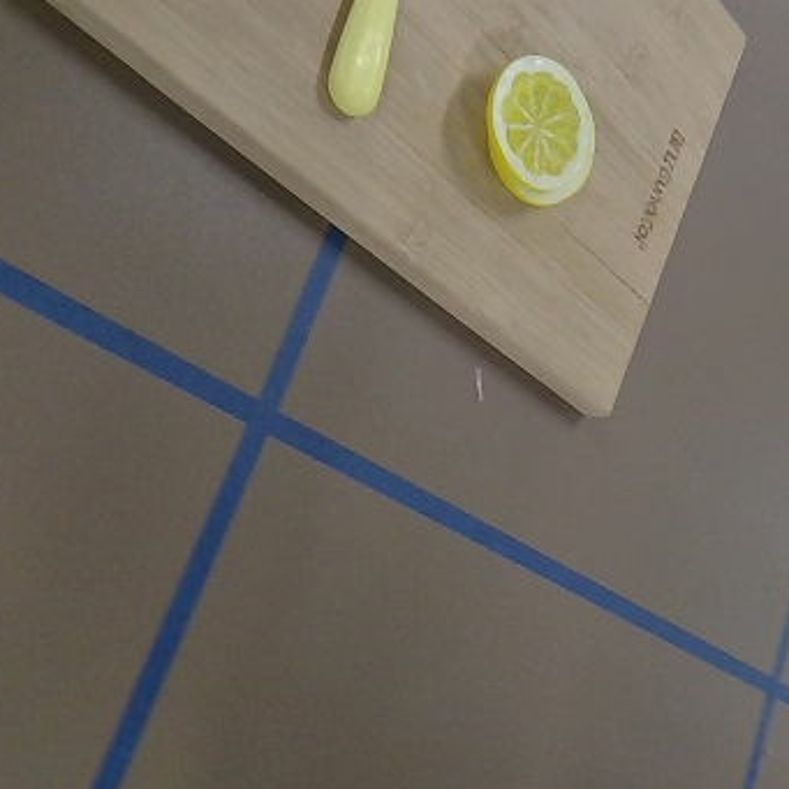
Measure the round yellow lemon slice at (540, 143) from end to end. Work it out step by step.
True size ≈ 6.3 cm
Edges: (540, 56), (540, 204)
Size in the image = 204 − 56 = 148 px
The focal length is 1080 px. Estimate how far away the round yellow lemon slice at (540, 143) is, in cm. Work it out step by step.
Depth = focal length × true size / size in the image = 1080 × 6.3 / 148 = 46.0 cm
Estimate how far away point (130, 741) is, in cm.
38.0
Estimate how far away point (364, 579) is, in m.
0.447
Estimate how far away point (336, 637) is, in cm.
43.9
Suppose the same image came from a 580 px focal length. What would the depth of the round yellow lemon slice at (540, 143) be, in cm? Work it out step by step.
Depth = focal length × true size / size in the image = 580 × 6.3 / 148 = 24.7 cm
